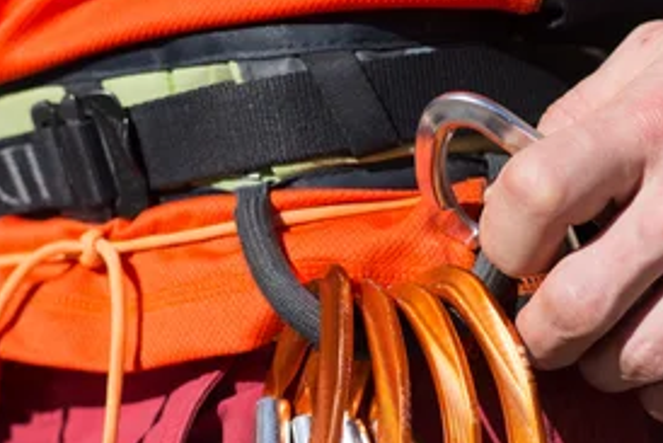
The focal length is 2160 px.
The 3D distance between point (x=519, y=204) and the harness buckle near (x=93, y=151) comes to 15.0 centimeters.
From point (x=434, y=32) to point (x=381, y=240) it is 7.1 centimeters.
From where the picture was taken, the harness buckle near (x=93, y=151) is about 68.4 centimeters away.
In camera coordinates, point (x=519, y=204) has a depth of 61.0 centimeters.
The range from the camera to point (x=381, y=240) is 66.6 centimeters.
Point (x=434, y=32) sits 68.3 centimeters from the camera.
